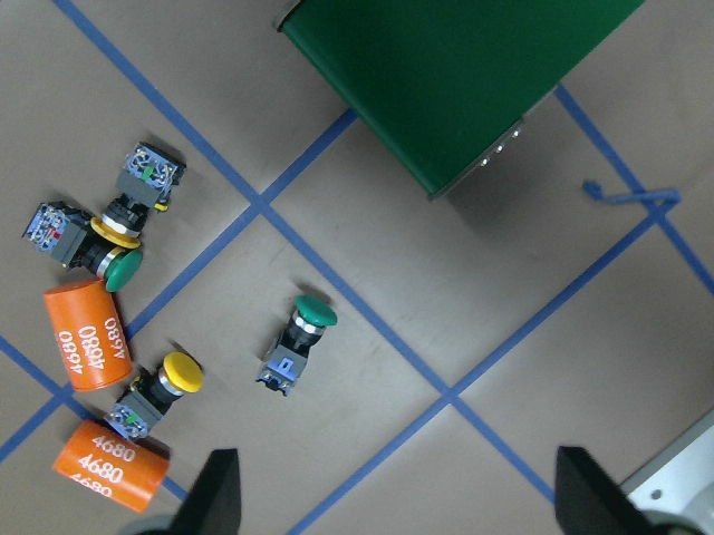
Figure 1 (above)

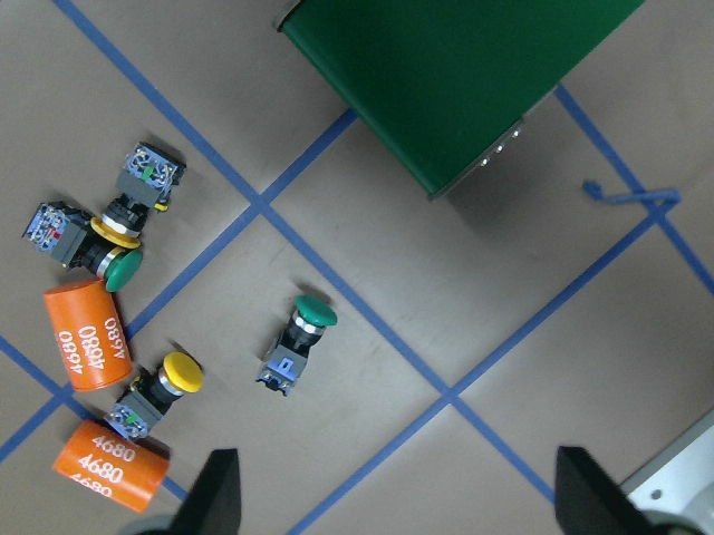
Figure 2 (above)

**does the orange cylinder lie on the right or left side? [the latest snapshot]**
Left

